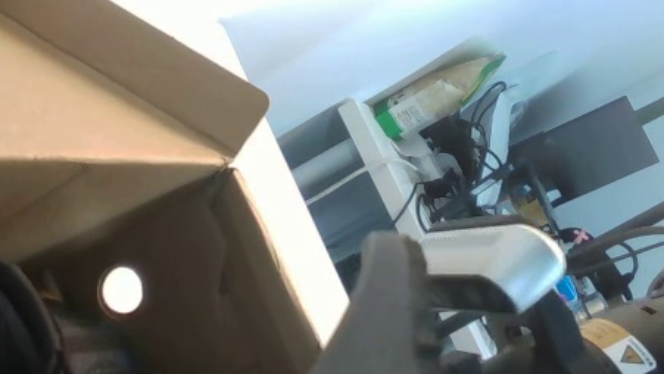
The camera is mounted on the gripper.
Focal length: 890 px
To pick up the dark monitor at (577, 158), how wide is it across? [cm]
I'd estimate 17.2 centimeters.
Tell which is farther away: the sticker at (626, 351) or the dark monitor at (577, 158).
That would be the dark monitor.
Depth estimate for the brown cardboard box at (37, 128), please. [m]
It's about 0.354 meters away.
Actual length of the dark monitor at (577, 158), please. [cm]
I'd guess 26.8 centimeters.
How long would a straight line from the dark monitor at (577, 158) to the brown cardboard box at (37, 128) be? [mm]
I'd say 1897 millimeters.
